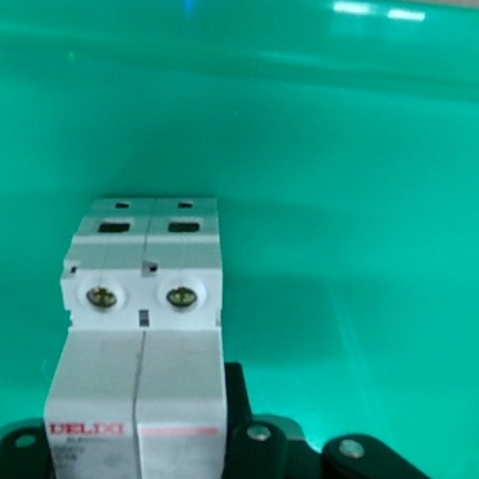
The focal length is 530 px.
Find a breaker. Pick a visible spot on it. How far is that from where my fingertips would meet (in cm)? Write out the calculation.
Where the fingertips would meet: at (156, 391), depth ≈ 16.4 cm
Breaker: at (137, 395), depth ≈ 10.8 cm
Ahead = object depth − fingertip depth = 10.8 − 16.4 = -5.6 cm
Right of the fingertips ≈ 0.0 cm
Down from the fingertips ≈ -1.9 cm
Total distance = √(ahead² + right² + down²) = √((-5.6)² + 0.0² + (-1.9)²) = 5.9 cm
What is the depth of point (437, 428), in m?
0.19
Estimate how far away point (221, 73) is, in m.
0.14
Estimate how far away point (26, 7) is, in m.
0.12
